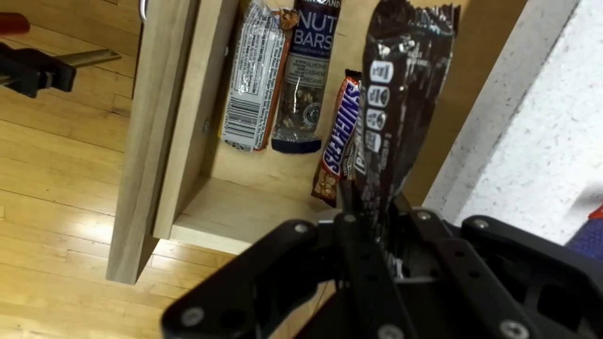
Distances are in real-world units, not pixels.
The straight-line distance between the point at [563, 248] and the point at [338, 52] is 23.0 centimeters.
The distance from the camera to the point at [80, 129] is 101.3 centimeters.
In this photo, of the point at [563, 248] and the point at [429, 196], the more distant one is the point at [429, 196].
Of the point at [338, 52] and the point at [52, 51], the one farther from the camera is the point at [52, 51].
